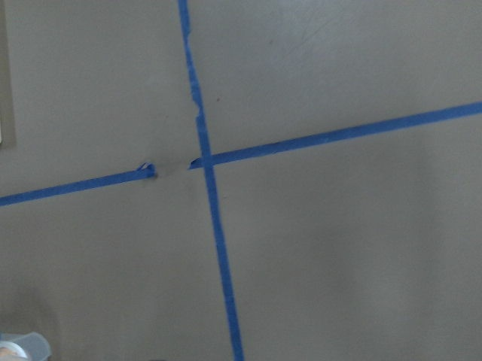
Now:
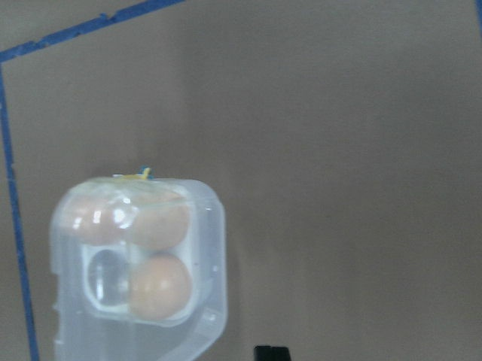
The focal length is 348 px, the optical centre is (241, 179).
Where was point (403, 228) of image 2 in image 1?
out of view
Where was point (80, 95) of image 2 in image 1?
out of view
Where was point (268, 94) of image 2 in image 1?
[99, 270]
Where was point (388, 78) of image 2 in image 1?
[175, 266]
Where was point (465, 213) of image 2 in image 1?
out of view
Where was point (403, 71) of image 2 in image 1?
[183, 263]
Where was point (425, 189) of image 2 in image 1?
[198, 346]
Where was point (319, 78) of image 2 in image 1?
[132, 262]
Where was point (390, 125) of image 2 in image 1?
[176, 299]
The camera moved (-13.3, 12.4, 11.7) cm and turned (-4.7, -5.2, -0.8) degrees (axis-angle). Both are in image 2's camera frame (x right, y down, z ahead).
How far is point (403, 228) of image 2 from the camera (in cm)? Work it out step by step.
Match in image 1: out of view, so can't triangulate
Depth ≈ 23.4 cm
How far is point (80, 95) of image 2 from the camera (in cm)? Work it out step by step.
Match in image 1: out of view, so can't triangulate
Depth ≈ 30.5 cm
